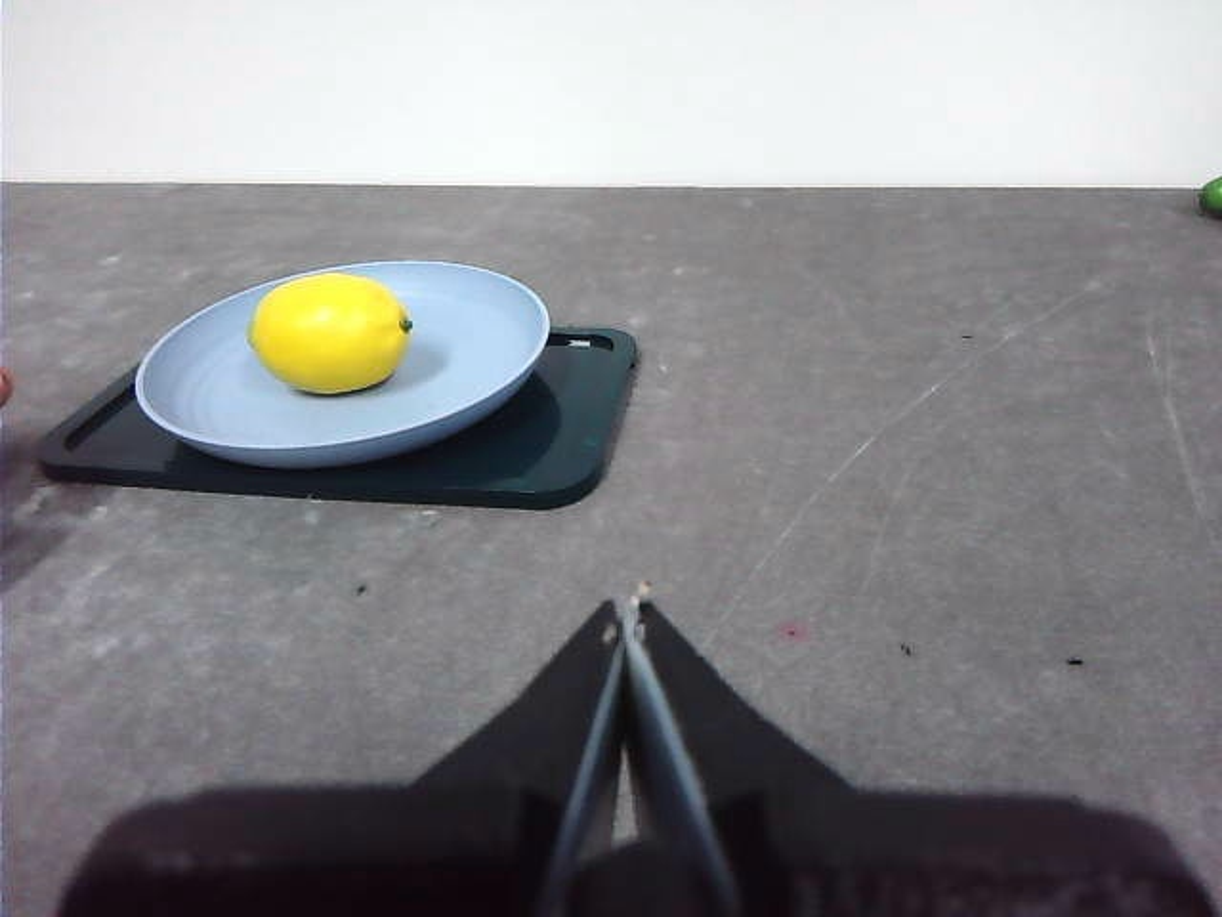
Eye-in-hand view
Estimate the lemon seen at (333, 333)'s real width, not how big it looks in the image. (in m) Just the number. 0.07
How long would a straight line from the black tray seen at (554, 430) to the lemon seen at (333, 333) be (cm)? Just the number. 11
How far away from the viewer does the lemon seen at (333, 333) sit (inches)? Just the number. 16
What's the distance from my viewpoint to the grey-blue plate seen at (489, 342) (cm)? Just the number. 46
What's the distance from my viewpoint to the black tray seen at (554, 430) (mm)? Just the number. 403
